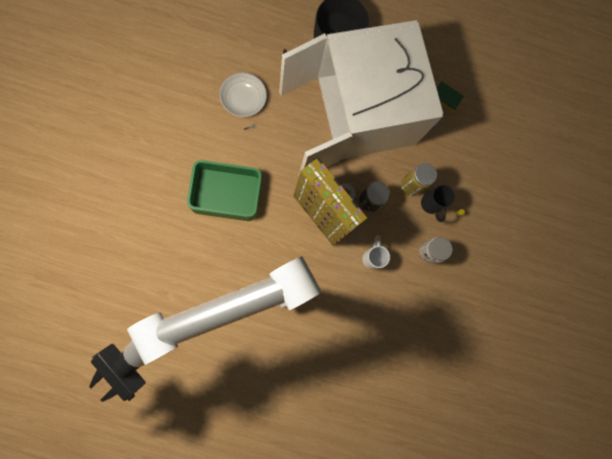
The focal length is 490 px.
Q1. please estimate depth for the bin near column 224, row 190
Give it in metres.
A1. 1.52 metres.

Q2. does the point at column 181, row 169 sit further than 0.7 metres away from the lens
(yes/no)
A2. Yes.

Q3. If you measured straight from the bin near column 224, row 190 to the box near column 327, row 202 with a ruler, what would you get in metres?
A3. 0.42 metres.

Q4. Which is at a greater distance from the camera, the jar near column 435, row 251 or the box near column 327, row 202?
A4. The jar.

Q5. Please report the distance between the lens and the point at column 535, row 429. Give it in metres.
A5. 1.49 metres.

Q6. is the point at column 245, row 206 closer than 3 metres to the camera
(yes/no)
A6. Yes.

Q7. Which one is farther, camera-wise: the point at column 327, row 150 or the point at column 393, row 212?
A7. The point at column 393, row 212.

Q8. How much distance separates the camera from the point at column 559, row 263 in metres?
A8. 1.58 metres.

